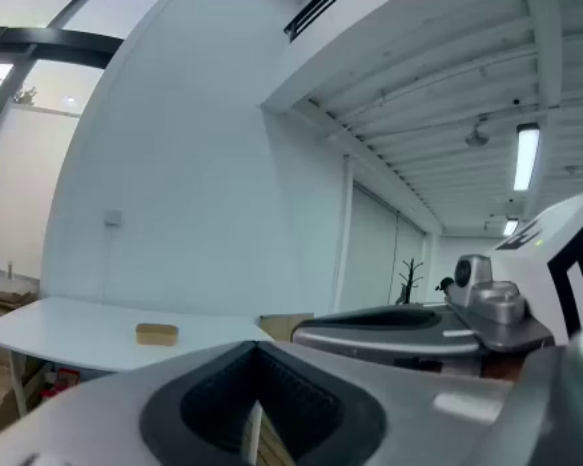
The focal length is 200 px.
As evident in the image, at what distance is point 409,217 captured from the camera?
3505mm

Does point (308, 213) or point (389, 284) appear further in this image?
point (389, 284)

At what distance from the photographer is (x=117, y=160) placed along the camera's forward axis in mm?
827

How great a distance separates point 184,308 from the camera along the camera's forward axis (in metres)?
1.04

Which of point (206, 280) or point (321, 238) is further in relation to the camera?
point (321, 238)

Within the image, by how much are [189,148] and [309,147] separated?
1059 millimetres

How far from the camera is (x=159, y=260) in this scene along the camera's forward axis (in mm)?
971

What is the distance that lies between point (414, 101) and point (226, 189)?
1.70m

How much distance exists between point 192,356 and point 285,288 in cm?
151.6

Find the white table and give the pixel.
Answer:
[64,329]

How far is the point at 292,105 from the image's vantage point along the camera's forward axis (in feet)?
4.82

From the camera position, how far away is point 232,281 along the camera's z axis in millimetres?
1258

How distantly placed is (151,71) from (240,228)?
1253mm

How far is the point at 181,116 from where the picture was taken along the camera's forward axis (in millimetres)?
1058

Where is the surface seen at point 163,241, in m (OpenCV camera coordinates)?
(-0.729, 0.045, 0.991)

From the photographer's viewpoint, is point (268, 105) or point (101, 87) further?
point (268, 105)

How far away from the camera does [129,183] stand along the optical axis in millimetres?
874

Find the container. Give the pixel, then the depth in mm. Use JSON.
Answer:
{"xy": [155, 334], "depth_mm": 561}

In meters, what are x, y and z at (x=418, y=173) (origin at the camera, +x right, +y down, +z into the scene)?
(1.724, -0.793, 2.522)
